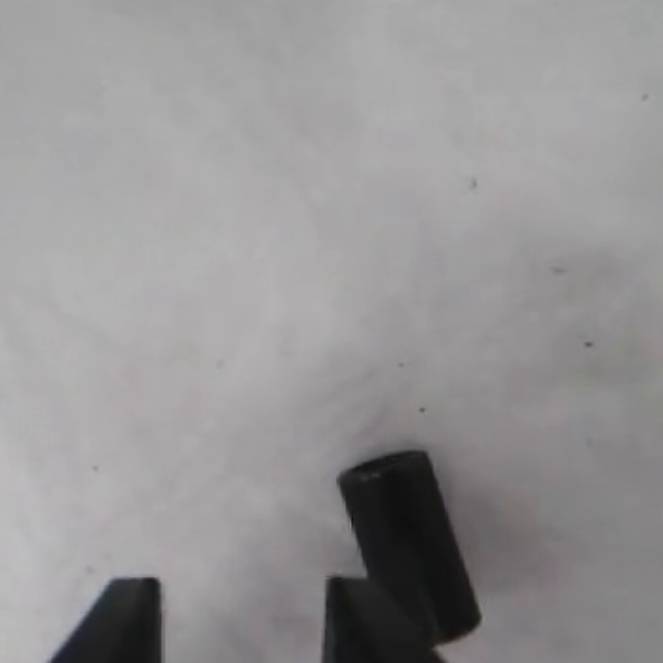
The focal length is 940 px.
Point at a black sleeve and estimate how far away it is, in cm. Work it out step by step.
Position in the image: (409, 548)
Edge pixels: (379, 459), (440, 643)
Apparent span = √((440 - 379)² + (643 - 459)²) = 194 px
Physical span ≈ 3.6 cm
Distance = focal length · physical span / apparent span = 940 · 3.6 / 194 = 17.4 cm
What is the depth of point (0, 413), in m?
0.187
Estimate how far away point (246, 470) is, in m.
0.187
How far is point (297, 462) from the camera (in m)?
0.187
